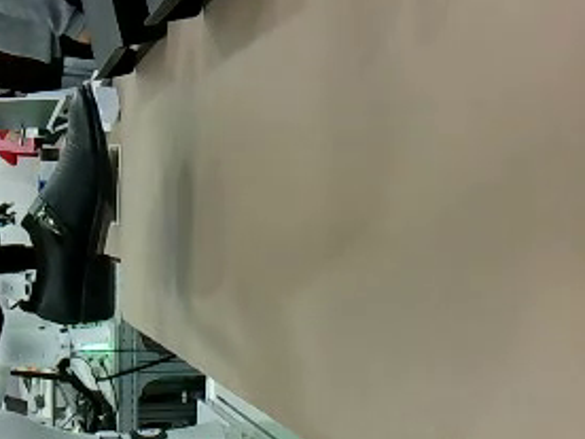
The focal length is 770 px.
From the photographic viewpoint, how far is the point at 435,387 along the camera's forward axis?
0.39 m

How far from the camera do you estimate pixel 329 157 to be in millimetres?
527

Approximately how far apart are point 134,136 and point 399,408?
0.88 metres

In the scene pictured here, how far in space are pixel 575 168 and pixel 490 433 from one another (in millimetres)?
130

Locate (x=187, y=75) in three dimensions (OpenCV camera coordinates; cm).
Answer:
(-12.2, -17.2, 89.4)

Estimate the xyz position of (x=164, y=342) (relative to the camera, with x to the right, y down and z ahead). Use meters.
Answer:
(-0.163, 0.157, 0.965)

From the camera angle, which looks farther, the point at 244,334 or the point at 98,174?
the point at 98,174

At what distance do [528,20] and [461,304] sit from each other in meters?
0.14

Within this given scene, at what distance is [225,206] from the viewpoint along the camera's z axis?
0.74 meters

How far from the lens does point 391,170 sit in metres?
0.45

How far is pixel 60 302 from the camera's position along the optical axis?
828mm

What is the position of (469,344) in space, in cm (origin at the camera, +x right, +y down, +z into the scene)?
(8.8, 6.0, 36.8)

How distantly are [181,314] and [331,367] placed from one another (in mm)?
413

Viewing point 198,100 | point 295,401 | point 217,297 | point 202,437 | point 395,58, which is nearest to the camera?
point 395,58

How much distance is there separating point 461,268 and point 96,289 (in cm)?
60.1

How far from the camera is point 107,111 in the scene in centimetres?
224.6

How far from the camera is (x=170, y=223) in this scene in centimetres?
94.9

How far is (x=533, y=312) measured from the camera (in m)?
0.32

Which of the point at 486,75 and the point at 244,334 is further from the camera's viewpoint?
the point at 244,334

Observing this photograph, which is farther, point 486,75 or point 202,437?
point 202,437

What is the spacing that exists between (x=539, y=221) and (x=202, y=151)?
21.77 inches

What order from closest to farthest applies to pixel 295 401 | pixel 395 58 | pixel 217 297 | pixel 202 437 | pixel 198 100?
pixel 395 58
pixel 295 401
pixel 217 297
pixel 198 100
pixel 202 437

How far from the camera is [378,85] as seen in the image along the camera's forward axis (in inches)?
18.31
